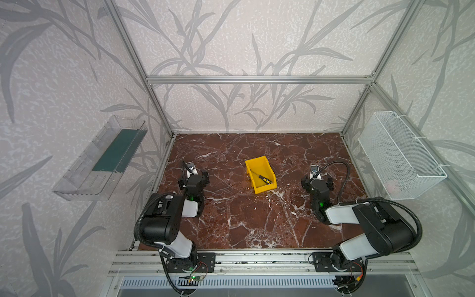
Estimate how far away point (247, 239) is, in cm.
81.6
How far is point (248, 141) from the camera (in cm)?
120.0
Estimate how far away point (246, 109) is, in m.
1.14
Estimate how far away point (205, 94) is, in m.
1.06
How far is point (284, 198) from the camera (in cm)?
93.9
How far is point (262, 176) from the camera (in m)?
1.01
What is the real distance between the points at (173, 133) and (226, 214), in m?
0.70
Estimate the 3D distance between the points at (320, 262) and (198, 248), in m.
0.51
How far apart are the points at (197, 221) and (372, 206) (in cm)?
71.5
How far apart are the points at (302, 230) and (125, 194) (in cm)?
83.6
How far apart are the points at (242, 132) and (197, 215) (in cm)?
68.0
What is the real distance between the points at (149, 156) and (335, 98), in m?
1.14
